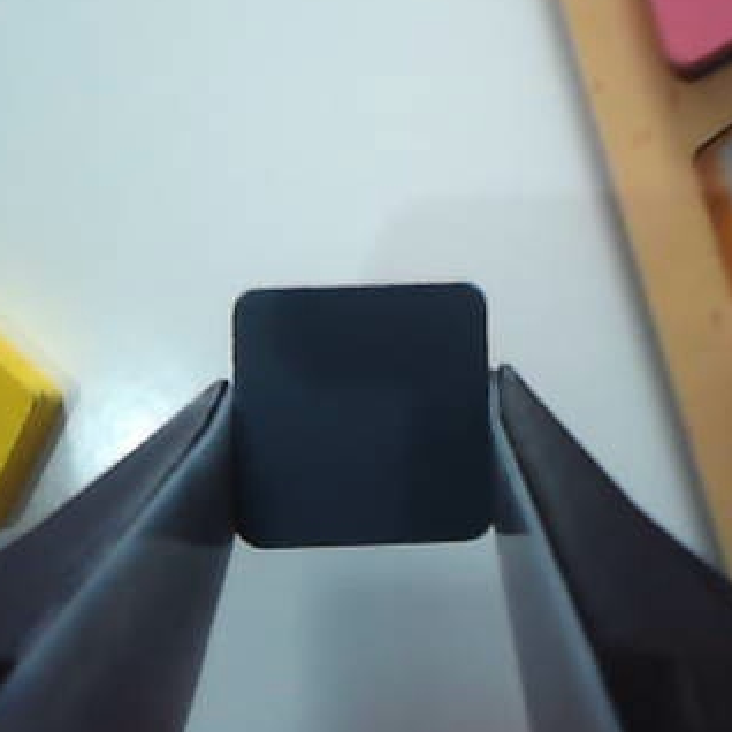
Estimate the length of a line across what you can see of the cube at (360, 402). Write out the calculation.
Actual size ≈ 3.1 cm
Edge pixels: (357, 288), (365, 544)
Size in the image = √((365 − 357)² + (544 − 288)²) = 256 px
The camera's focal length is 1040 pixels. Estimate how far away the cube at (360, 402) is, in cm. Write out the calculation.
Distance from the camera = focal length × actual size ÷ size in the image = 1040 × 3.1 ÷ 256 = 12.6 cm
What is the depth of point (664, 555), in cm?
7.9
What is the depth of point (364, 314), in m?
0.129
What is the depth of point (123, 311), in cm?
16.2
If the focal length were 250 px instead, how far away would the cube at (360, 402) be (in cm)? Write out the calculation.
Distance from the camera = focal length × actual size ÷ size in the image = 250 × 3.1 ÷ 256 = 3.0 cm
